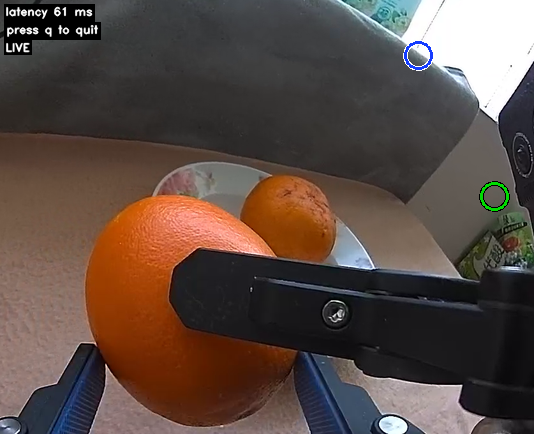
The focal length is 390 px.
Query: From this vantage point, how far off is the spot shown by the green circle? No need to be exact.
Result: 68 centimeters
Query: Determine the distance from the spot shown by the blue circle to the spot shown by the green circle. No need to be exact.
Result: 44 centimeters
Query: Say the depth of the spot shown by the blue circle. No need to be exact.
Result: 37 centimeters
